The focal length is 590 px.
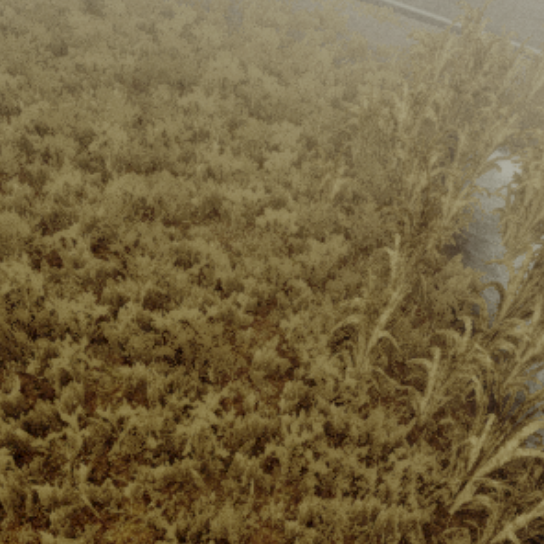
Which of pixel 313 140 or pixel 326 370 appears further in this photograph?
pixel 313 140

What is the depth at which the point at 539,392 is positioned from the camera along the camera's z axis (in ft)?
12.1

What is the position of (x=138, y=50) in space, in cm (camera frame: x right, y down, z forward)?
(-215, -372, 1066)

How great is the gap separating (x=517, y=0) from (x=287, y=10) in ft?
21.2

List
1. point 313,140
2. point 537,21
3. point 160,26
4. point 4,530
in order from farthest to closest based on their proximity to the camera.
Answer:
point 537,21, point 160,26, point 313,140, point 4,530

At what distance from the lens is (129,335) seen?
5.81 meters

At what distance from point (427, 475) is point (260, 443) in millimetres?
1577

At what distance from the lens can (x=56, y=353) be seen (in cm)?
598

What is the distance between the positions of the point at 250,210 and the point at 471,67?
4.48 m

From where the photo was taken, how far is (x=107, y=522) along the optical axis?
493 cm

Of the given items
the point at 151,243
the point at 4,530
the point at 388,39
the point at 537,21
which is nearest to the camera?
the point at 4,530

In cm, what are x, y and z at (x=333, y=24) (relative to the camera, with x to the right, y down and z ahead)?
(134, -502, 1218)

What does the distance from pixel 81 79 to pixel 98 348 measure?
5.38 m

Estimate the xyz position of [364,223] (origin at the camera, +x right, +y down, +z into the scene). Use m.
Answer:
(1.21, -0.61, 7.38)

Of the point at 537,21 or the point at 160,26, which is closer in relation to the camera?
the point at 160,26

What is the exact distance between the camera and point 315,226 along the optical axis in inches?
297

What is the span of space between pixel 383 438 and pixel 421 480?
610 mm

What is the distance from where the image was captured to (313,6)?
13199mm

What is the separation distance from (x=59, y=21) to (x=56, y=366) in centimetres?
708

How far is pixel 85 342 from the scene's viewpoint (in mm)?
5830

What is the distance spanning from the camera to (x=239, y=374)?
6.08 meters

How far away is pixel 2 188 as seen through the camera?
7.60 meters

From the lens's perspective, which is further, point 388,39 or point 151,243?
point 388,39
